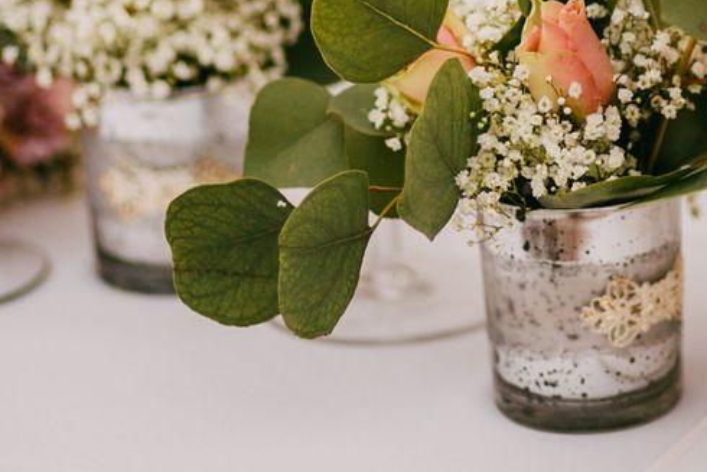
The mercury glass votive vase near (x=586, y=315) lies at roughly 87.1 cm from the camera.
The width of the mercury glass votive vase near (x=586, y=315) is 6.4 cm.
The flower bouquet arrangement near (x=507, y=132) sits 84.9 cm from the camera.
